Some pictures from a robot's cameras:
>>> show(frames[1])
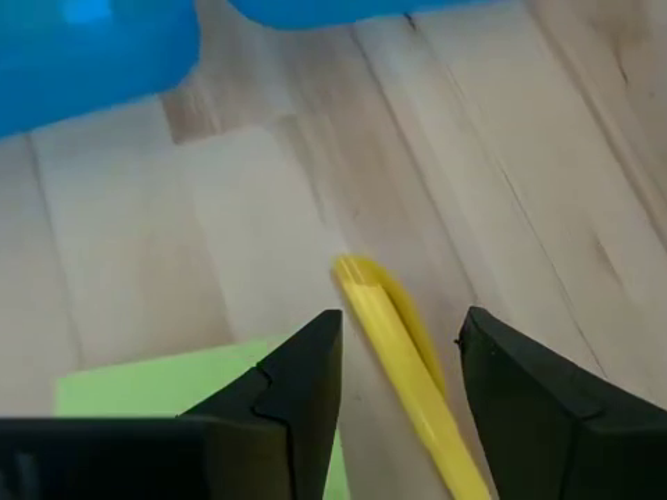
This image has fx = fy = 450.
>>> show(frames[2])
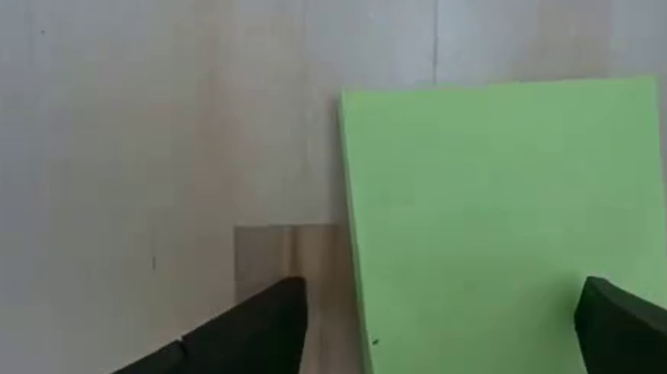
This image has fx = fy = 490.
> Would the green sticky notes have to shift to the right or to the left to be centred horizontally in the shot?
left
